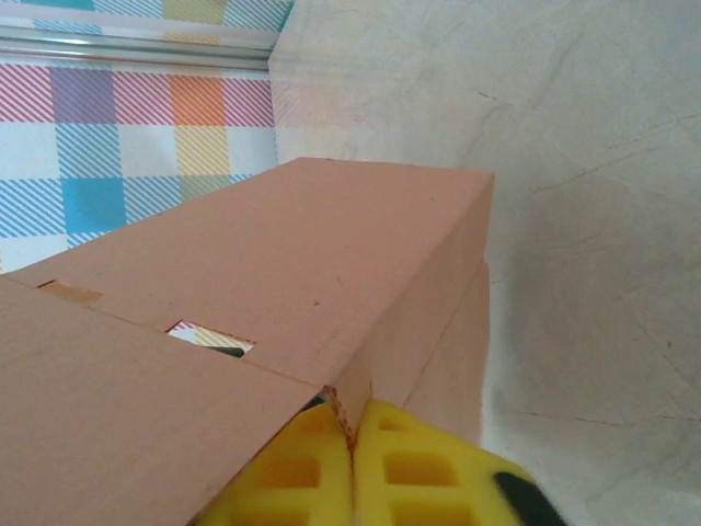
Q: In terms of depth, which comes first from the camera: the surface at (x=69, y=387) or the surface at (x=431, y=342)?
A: It looks like the surface at (x=69, y=387) is nearer.
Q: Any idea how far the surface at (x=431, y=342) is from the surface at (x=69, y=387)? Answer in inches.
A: 3.6 inches or so.
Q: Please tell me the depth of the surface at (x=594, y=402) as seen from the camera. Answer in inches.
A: 8.3 inches from the camera.
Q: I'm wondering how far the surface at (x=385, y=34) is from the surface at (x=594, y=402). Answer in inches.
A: Around 12.5 inches, point to point.
